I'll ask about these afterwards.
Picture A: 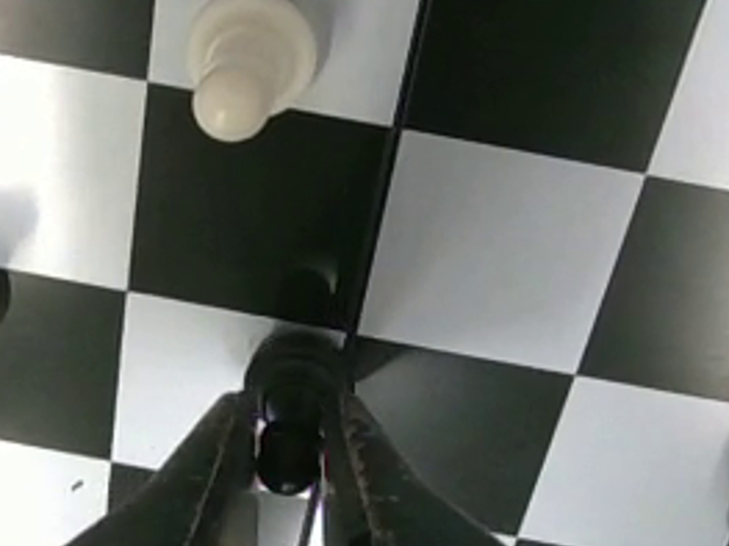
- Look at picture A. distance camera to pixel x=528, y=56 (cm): 13.4
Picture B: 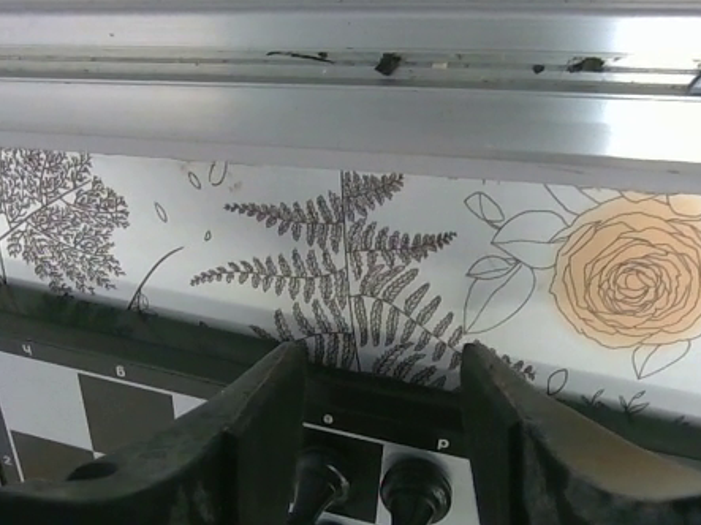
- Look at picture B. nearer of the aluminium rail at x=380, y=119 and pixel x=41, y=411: aluminium rail at x=380, y=119
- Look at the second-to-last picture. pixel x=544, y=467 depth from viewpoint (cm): 16.4
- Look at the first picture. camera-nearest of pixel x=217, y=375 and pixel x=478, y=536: pixel x=478, y=536
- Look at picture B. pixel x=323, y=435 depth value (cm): 17.1
